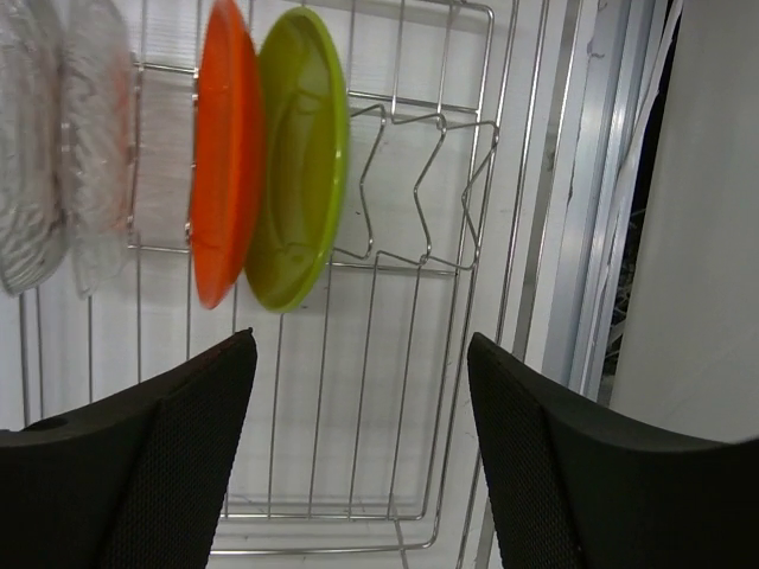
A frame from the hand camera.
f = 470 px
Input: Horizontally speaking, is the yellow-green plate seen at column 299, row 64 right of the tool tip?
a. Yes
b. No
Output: b
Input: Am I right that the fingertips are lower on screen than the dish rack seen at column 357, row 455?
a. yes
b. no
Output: b
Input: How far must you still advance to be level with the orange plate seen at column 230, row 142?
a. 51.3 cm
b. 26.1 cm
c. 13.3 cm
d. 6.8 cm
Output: d
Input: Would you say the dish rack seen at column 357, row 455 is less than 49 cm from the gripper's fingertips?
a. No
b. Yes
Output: b
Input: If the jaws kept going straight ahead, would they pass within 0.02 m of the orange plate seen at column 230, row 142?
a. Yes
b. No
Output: b
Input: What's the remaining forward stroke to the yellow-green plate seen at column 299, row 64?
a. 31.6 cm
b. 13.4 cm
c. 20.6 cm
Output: b
